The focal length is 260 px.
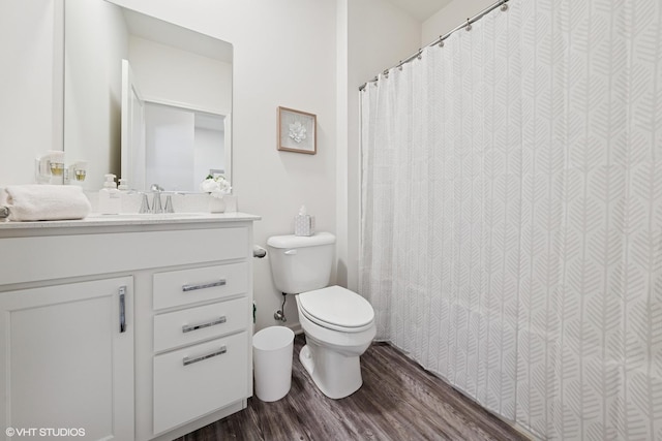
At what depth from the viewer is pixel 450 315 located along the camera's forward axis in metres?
1.35

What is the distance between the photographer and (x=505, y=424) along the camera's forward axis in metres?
1.13

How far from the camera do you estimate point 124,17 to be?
1287 millimetres

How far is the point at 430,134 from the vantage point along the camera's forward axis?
4.69 feet

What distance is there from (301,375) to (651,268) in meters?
1.51

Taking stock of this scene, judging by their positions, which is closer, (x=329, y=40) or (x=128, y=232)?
(x=128, y=232)

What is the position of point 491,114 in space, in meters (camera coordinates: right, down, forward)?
(0.71, -0.47, 1.15)

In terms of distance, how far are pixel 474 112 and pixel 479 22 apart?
15.5 inches

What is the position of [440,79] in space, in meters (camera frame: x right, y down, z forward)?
(0.58, -0.75, 1.38)

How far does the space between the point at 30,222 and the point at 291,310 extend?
4.52 ft

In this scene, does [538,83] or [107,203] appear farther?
[107,203]

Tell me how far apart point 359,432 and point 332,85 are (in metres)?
2.08

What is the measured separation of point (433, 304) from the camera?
56.7 inches

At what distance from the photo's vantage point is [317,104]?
1870mm

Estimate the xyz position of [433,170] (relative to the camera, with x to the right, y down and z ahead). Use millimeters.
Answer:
(565, -273, 1426)

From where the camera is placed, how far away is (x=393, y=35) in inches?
79.4

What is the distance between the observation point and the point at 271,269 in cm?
170

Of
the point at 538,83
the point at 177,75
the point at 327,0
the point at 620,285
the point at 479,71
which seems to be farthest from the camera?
the point at 327,0

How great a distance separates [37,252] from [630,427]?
1.88 metres

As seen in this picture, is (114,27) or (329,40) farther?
(329,40)

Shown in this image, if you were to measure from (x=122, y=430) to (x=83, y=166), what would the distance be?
1.08 metres

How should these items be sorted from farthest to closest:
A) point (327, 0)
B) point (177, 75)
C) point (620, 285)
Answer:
point (327, 0) > point (177, 75) > point (620, 285)

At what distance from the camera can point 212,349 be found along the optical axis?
106cm
